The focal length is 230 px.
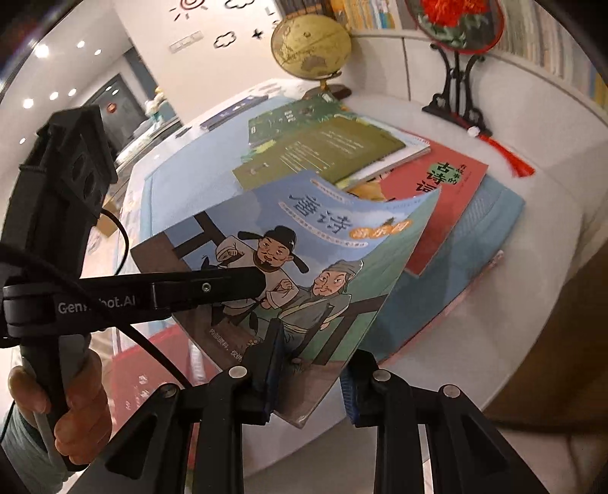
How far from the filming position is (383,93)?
0.461 meters

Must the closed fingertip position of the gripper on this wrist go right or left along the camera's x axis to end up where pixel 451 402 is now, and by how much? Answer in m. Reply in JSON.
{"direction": "right", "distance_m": 0.047}

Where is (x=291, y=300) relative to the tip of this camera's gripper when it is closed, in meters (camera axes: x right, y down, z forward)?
(-0.011, -0.015, 0.024)

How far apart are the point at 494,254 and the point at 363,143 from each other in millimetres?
235

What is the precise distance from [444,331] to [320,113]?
1.550ft

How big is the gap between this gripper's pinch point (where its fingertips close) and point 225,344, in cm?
5.2

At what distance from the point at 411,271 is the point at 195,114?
1978 millimetres

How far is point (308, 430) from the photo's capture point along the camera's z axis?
0.526 feet

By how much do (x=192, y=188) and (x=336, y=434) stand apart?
1.546 ft

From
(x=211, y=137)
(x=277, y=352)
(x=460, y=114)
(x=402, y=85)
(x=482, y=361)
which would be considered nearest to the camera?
(x=277, y=352)

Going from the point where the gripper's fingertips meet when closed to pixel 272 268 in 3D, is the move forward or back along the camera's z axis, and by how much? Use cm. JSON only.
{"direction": "forward", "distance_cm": 3.8}

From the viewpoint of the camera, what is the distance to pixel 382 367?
17.7cm

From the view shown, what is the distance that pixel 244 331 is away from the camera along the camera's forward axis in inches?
5.49

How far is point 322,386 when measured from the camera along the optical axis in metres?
0.095

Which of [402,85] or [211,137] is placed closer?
[402,85]

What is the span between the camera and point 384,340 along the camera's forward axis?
7.29 inches

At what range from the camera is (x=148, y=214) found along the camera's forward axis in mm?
431

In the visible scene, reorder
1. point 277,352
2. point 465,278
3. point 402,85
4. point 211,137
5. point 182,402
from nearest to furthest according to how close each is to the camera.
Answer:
point 182,402 < point 277,352 < point 465,278 < point 402,85 < point 211,137

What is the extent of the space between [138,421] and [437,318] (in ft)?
0.712

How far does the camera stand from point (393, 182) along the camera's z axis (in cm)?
26.1

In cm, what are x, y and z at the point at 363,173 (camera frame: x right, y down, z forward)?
(7.2, -11.8, 27.1)

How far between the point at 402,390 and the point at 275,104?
0.712m

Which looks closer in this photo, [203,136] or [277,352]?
[277,352]

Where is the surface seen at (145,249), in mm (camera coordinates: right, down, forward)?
(-126, -14, 151)

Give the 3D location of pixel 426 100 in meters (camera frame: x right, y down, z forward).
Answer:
(0.280, -0.388, 0.384)

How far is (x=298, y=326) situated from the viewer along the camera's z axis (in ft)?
0.436

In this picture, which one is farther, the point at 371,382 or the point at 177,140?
the point at 177,140
